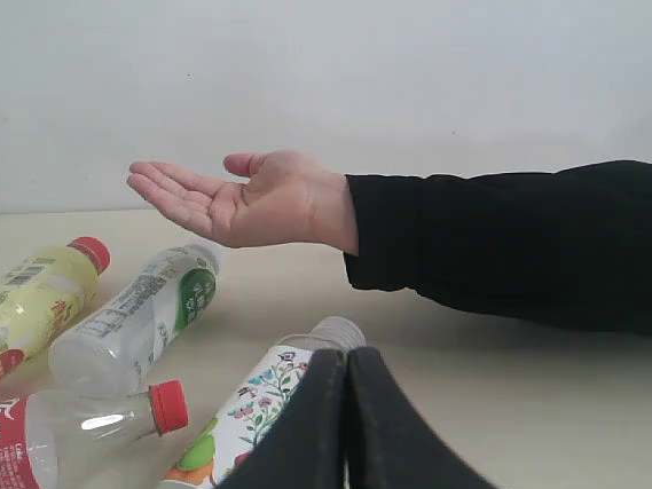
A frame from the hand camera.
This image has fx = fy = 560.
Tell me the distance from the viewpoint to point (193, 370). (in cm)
About 45.6 cm from the camera.
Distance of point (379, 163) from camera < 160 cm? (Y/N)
Y
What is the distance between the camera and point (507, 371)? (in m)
Point (507, 371) sits about 0.430 m away.
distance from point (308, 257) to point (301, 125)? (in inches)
approx 6.7 in
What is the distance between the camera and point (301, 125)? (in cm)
Looks like 67.3 cm.
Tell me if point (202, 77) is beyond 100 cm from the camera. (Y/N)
N
